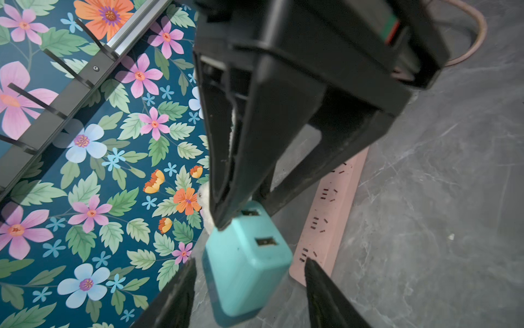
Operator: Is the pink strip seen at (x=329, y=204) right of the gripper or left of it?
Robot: right
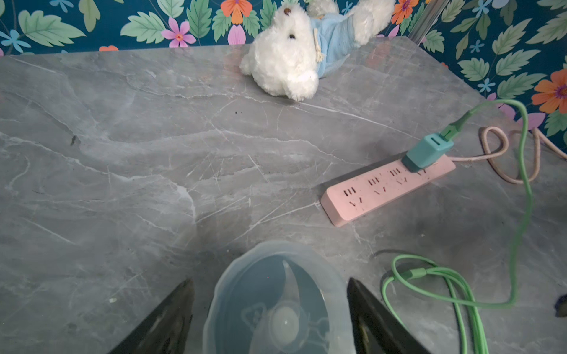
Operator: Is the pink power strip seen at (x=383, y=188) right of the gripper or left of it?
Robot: right
